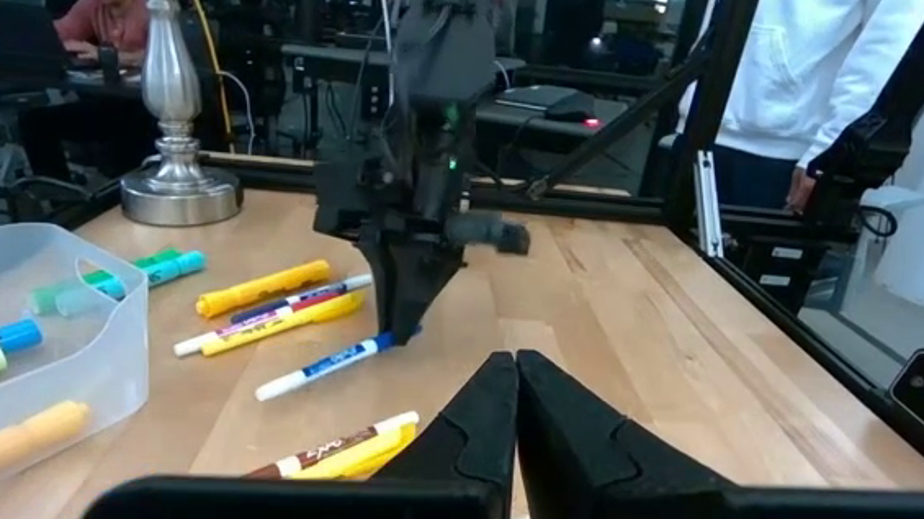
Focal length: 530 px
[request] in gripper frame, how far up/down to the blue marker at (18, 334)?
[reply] down 97 mm
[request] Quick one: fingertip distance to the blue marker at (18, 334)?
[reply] 386 mm
